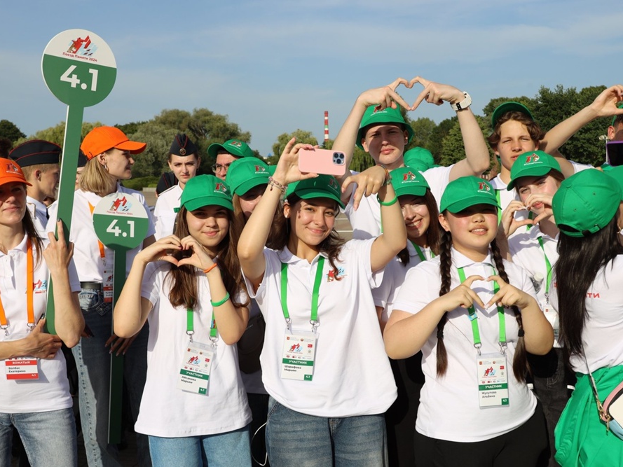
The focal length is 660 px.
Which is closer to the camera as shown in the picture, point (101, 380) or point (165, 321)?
point (165, 321)

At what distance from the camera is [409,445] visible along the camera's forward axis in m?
3.69

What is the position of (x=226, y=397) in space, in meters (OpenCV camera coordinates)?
(-0.44, 0.85, 3.46)

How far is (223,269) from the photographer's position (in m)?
3.67

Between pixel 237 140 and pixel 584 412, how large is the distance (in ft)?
14.1

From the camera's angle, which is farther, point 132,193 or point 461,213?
point 132,193

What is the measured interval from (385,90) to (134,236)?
1871 millimetres

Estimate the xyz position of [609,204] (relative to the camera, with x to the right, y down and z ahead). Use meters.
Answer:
(1.39, -0.13, 3.07)

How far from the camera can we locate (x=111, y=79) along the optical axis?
4.07 meters

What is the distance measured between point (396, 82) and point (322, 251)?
1175 mm

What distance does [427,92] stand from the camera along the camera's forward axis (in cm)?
399

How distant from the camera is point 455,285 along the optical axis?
10.7ft

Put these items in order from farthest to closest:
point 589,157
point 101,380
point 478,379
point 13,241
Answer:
point 589,157, point 101,380, point 13,241, point 478,379

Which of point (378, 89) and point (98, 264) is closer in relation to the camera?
point (378, 89)

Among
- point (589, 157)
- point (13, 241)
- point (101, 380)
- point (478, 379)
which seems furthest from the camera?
point (589, 157)

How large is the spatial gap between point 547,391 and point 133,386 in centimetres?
280

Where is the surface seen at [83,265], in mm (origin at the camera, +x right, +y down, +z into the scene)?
(-1599, 221, 4692)

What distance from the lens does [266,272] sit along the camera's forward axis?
11.2 ft

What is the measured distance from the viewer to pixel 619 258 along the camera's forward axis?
10.2 feet

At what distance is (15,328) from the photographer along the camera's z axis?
358cm

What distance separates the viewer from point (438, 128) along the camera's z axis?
78470mm

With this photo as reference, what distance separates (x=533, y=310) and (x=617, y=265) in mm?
453

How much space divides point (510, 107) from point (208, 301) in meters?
2.54
